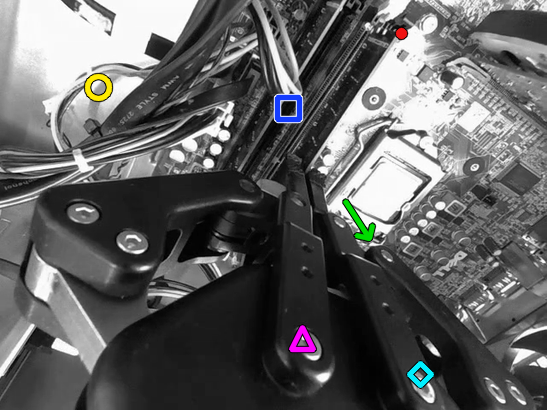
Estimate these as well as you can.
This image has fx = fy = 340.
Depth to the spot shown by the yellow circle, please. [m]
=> 0.178
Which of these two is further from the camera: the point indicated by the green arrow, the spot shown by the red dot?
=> point indicated by the green arrow
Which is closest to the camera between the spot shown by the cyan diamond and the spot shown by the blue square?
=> spot shown by the cyan diamond
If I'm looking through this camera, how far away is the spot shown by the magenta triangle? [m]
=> 0.065
